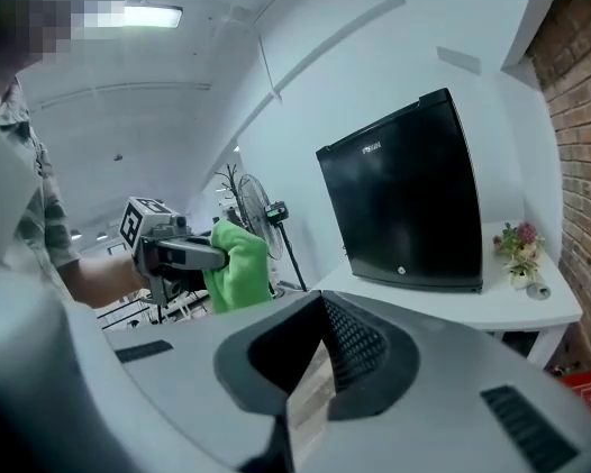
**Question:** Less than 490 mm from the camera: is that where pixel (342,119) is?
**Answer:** no

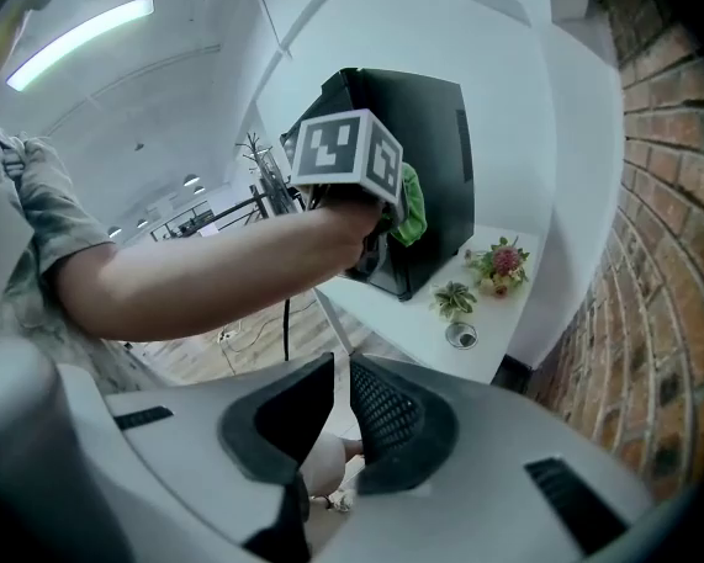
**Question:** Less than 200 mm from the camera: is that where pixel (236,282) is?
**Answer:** yes

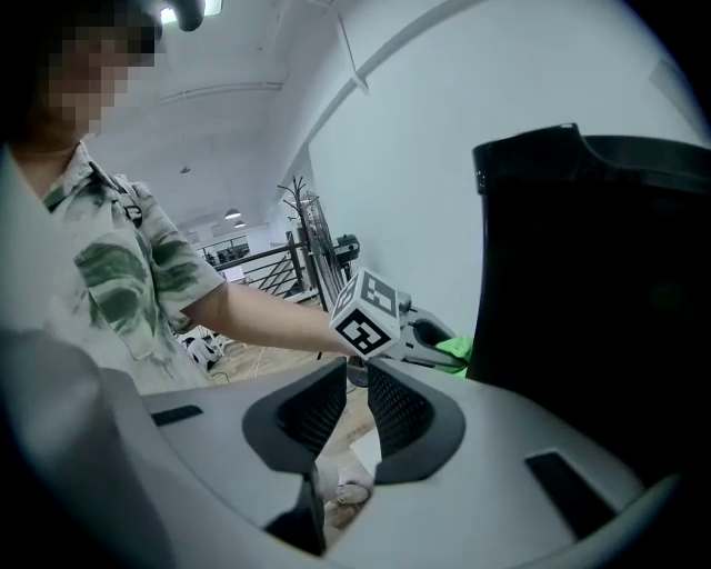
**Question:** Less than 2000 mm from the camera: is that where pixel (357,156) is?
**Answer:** yes

